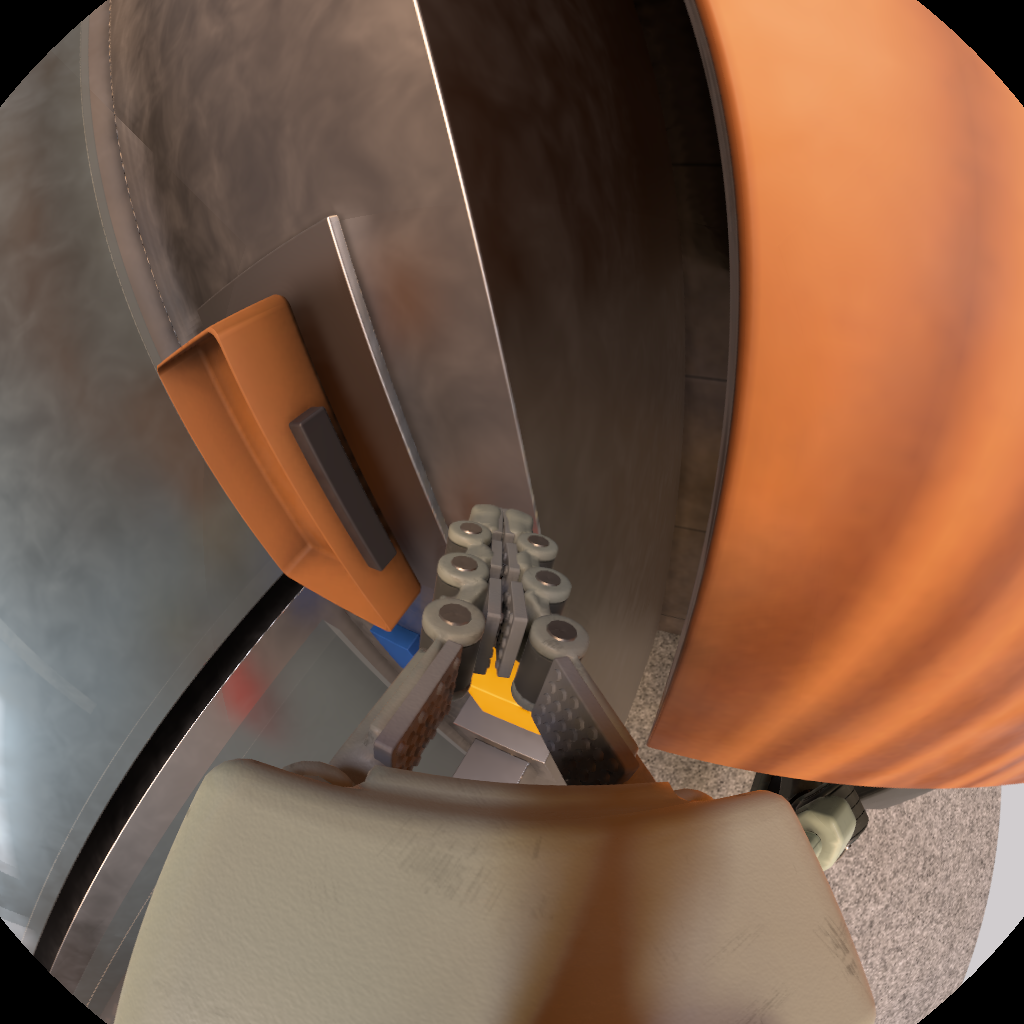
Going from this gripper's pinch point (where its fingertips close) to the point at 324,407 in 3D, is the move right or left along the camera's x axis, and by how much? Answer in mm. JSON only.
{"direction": "left", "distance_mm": 107}

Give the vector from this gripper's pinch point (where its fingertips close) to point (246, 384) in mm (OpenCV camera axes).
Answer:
(-132, -81, 15)

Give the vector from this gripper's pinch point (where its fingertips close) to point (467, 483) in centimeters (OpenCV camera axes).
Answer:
(-2.3, -3.3, 10.4)

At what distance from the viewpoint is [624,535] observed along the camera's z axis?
0.510 m

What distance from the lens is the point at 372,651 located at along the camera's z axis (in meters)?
0.751

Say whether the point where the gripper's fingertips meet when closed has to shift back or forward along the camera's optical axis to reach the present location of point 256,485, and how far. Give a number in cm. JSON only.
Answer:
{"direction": "forward", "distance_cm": 18.9}

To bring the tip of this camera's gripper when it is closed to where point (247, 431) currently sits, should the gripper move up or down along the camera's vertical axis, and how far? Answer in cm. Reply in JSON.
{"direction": "up", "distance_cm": 9.0}

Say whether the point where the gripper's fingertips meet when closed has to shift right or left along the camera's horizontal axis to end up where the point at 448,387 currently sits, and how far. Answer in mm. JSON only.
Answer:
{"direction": "left", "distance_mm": 29}

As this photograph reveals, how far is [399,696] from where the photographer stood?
64mm

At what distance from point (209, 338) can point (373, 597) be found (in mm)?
255

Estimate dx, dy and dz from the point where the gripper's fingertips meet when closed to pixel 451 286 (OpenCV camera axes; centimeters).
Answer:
(-2.3, -12.0, 1.3)

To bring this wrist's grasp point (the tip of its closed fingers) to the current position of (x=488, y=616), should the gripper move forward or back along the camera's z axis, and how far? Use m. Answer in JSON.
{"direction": "back", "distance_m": 0.055}

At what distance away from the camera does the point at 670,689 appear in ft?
0.368

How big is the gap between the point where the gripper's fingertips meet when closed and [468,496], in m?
0.118

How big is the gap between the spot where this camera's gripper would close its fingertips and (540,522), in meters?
0.104

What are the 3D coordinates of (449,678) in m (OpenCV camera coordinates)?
(-0.013, 0.034, 0.076)

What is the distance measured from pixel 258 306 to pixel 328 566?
28.2 cm

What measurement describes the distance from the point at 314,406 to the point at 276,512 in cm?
21.6

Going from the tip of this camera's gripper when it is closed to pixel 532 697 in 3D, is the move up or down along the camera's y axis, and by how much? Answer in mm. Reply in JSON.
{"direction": "down", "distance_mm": 32}

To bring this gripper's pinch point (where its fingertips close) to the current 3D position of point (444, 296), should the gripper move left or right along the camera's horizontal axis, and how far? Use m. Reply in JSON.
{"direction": "left", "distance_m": 0.027}
